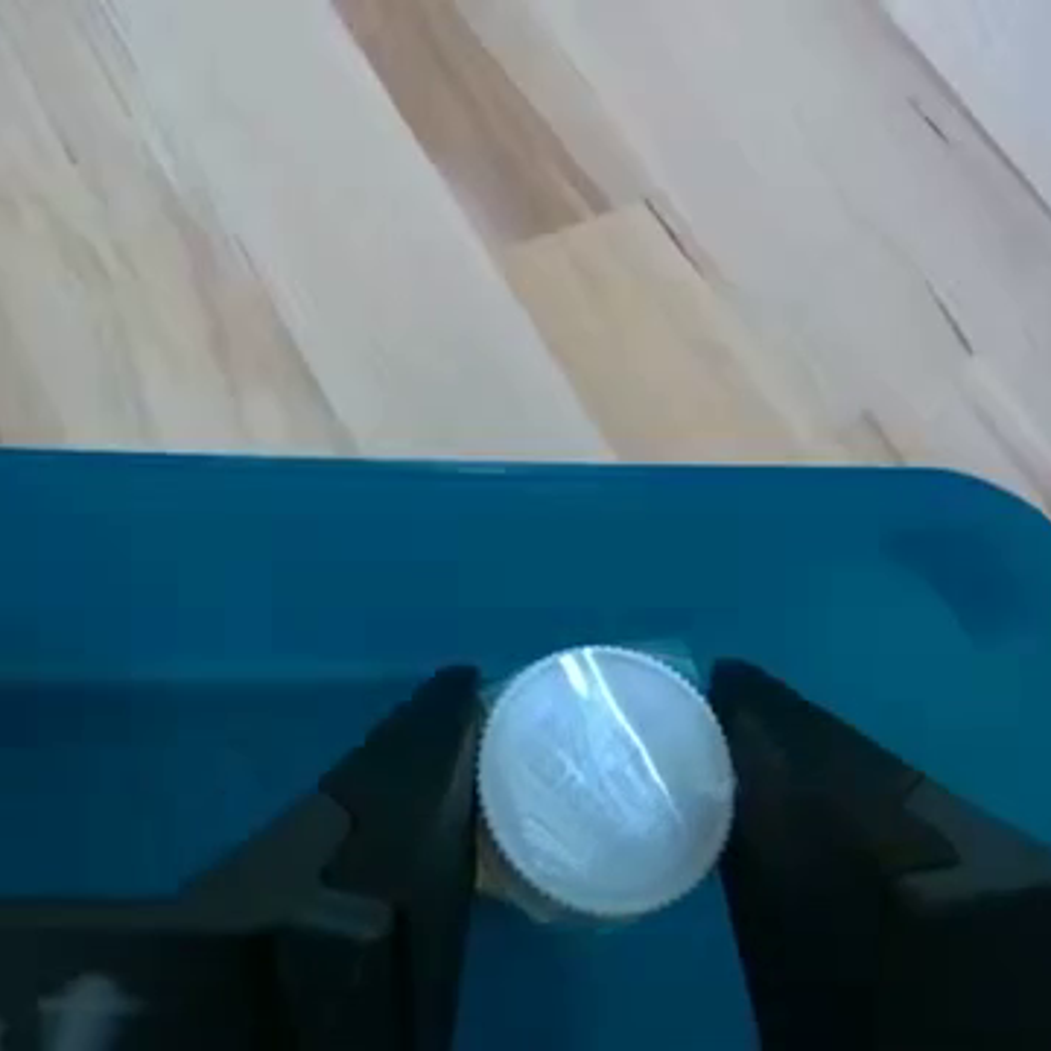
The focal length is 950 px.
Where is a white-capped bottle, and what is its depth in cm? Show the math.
Position in the image: (605, 772)
Edge pixels: (605, 646), (605, 924)
Span in pixels = 924 - 646 = 278 px
True span: about 2.8 cm
Distance = focal length * true span / span in pixels = 950 * 2.8 / 278 = 9.6 cm
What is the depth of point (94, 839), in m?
0.145
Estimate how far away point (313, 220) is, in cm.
19.2
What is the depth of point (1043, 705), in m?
0.109
